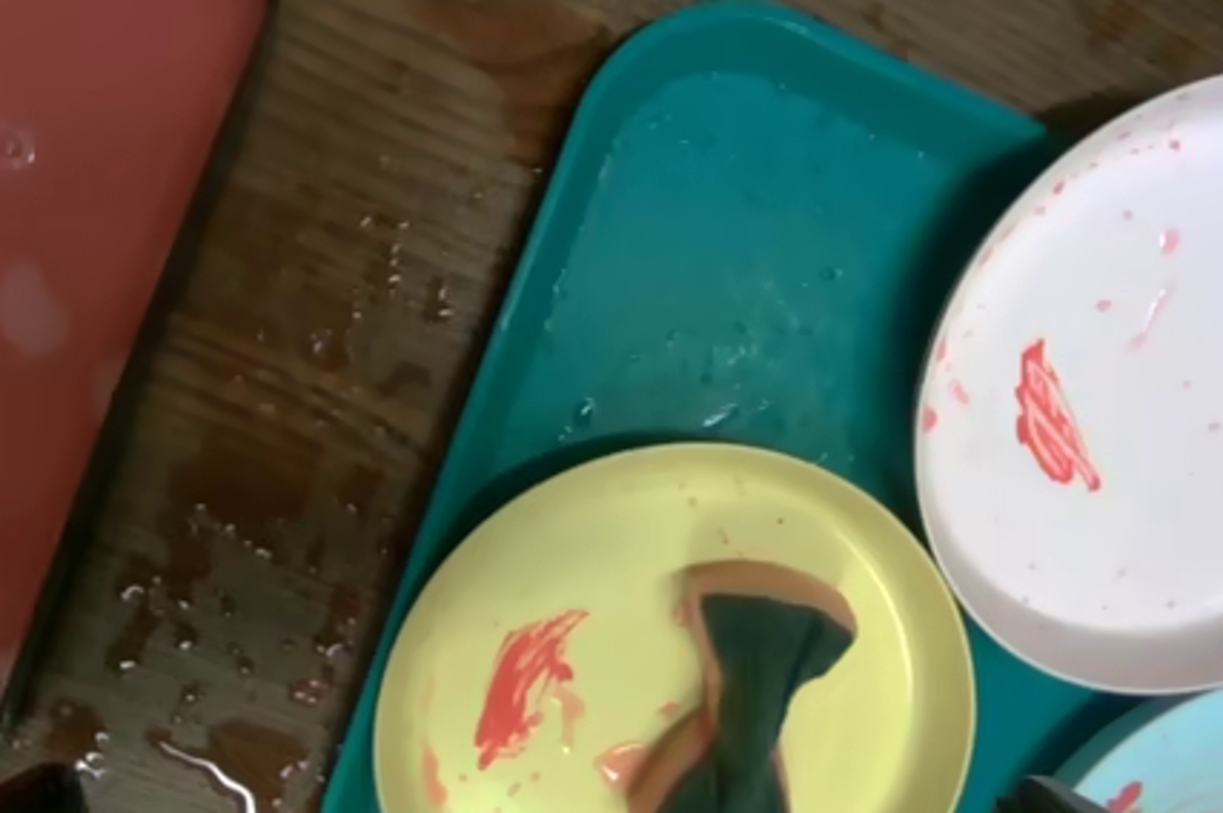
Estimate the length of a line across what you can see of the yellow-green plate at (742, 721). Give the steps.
Actual size ≈ 18.5 cm
Edges: (379, 721), (972, 721)
Apparent size = 972 - 379 = 593 px
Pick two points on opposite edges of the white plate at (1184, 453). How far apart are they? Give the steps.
Actual size ≈ 18.4 cm
Edges: (1185, 90), (1185, 688)
Apparent size = 688 - 90 = 598 px
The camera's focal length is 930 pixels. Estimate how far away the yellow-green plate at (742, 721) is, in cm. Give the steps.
Distance from the camera = focal length · actual size / apparent size = 930 · 18.5 / 593 = 29.0 cm
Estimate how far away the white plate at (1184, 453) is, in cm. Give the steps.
Distance from the camera = focal length · actual size / apparent size = 930 · 18.4 / 598 = 28.6 cm
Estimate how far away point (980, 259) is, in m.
0.26
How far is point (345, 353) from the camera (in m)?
0.27
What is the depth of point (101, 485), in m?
0.27
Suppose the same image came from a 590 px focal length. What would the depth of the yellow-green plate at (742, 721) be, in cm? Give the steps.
Distance from the camera = focal length · actual size / apparent size = 590 · 18.5 / 593 = 18.4 cm
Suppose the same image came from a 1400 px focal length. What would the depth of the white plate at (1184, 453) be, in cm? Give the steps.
Distance from the camera = focal length · actual size / apparent size = 1400 · 18.4 / 598 = 43.1 cm
